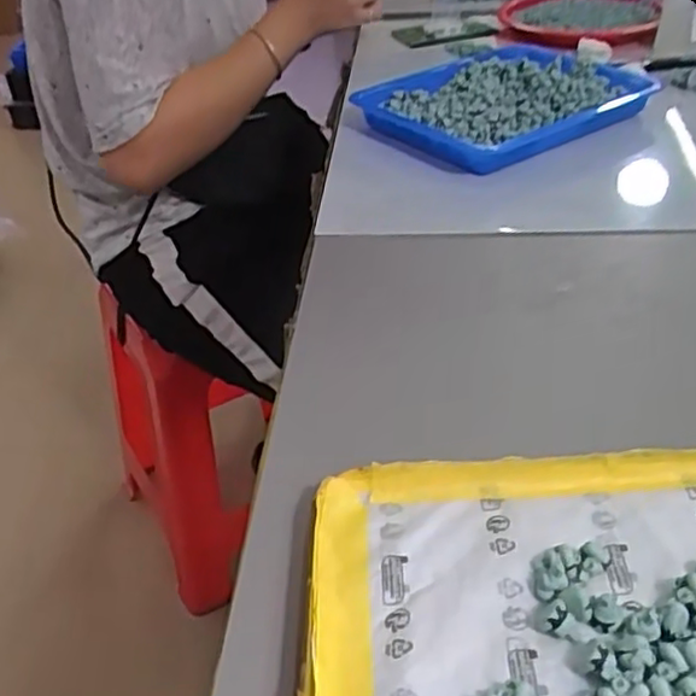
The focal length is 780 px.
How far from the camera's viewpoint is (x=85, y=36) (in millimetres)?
742

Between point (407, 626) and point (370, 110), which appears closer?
point (407, 626)

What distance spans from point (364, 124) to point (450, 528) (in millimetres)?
431

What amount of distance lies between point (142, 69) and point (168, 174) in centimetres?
11.4

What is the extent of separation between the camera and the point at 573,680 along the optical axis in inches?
10.06

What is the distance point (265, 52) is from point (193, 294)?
0.900 feet

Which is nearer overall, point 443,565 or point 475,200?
point 443,565

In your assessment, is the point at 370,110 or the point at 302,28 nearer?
the point at 370,110

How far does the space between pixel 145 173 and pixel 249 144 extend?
5.52 inches

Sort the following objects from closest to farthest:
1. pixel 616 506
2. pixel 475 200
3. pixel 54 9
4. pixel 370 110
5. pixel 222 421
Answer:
1. pixel 616 506
2. pixel 475 200
3. pixel 370 110
4. pixel 54 9
5. pixel 222 421

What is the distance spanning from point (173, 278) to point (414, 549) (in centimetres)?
66.0

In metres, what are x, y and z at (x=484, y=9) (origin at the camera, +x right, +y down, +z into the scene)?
(0.176, -0.438, 1.009)

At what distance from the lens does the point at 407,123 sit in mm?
619

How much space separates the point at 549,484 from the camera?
0.32 m

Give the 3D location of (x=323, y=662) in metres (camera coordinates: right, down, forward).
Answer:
(-0.008, 0.106, 0.263)

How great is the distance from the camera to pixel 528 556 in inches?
11.62

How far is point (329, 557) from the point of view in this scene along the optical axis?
0.987 feet

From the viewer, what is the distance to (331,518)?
313mm

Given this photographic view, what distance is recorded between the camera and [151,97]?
29.76 inches

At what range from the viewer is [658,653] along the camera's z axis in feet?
0.83

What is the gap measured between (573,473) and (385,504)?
7.9cm

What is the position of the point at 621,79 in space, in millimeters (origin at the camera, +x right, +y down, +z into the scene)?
(236, -232, 674)

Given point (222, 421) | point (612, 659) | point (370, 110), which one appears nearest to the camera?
point (612, 659)
